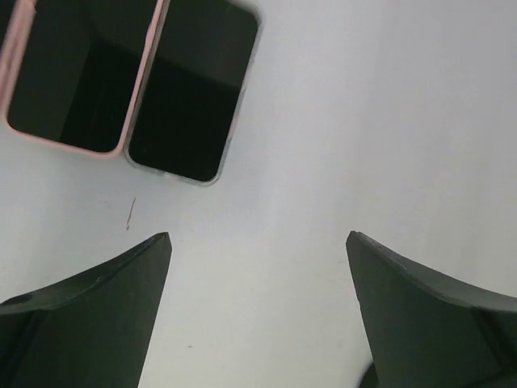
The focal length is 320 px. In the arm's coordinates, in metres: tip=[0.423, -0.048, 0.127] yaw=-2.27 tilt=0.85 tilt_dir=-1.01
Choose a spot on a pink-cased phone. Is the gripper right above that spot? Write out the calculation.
Pink-cased phone: at (17, 22)
Going straight down, the gripper lands at: (212, 207)
Gap right in the image ≈ -0.123 m
Gap up in the image ≈ 0.124 m
Image right, in the arm's axes = (cos(yaw), sin(yaw)) = (cos(-2.27), sin(-2.27)) = (-0.644, -0.765)
Image up, in the arm's axes = (-sin(yaw), cos(yaw)) = (0.765, -0.644)
Move = gap right * image right + gap up * image up = -0.123 * (-0.644, -0.765) + 0.124 * (0.765, -0.644) = (0.174, 0.014) m
Goal = tip + move = (0.423, -0.048) + (0.174, 0.014) = (0.597, -0.034) m
Length of the move = sqrt(0.174^2 + 0.014^2) = 0.175 m
Lined up (within 0.02 m)? 0.175 >= 0.02, so no
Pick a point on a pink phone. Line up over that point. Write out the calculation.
Pink phone: at (76, 56)
Going straight down, the gripper lands at: (212, 207)
Gap right in the image ≈ -0.092 m
Gap up in the image ≈ 0.107 m
Image right, in the arm's axes = (cos(yaw), sin(yaw)) = (cos(-2.27), sin(-2.27)) = (-0.644, -0.765)
Image up, in the arm's axes = (-sin(yaw), cos(yaw)) = (0.765, -0.644)
Move = gap right * image right + gap up * image up = -0.092 * (-0.644, -0.765) + 0.107 * (0.765, -0.644) = (0.141, 0.001) m
Goal = tip + move = (0.423, -0.048) + (0.141, 0.001) = (0.564, -0.047) m
Length of the move = sqrt(0.141^2 + 0.001^2) = 0.141 m
Lined up before the move (within 0.02 m)? 0.141 >= 0.02, so no
